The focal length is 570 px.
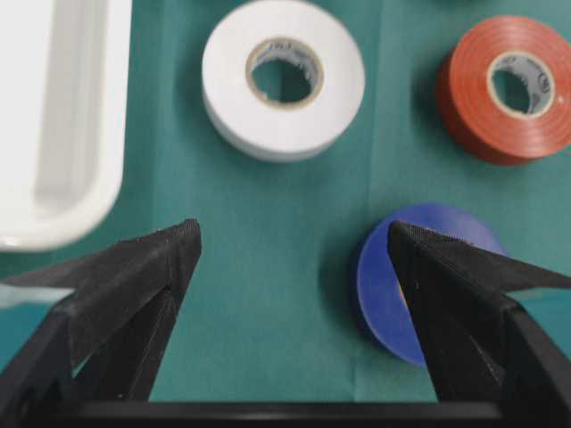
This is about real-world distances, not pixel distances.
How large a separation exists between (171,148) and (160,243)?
135mm

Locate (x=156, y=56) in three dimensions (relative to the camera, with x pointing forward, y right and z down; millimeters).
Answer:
(272, -57, -74)

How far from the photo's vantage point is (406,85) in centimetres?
29.0

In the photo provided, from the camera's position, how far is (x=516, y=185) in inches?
11.37

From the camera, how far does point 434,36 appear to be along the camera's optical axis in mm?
298

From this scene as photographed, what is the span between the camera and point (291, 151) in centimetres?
25.5

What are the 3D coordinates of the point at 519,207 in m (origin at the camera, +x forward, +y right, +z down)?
(0.287, 0.123, -0.001)

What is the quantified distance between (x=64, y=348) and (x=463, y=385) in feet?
0.270

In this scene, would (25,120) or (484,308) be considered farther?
(25,120)

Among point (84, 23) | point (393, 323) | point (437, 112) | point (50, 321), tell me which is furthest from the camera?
point (437, 112)

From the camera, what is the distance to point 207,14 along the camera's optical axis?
28.0cm

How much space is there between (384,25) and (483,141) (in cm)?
8.0

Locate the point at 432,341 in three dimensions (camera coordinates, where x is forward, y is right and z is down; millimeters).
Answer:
(132, 36, 31)

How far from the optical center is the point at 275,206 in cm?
26.8

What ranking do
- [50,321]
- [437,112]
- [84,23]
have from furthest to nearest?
[437,112]
[84,23]
[50,321]

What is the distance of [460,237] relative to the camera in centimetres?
25.9

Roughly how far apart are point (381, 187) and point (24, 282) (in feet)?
0.647

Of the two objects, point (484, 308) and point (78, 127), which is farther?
point (78, 127)

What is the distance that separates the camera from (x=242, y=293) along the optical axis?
25.8 cm

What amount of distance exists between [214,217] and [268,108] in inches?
2.19

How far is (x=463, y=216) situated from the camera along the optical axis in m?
0.261

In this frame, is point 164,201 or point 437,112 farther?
point 437,112

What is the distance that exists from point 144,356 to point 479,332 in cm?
7.3
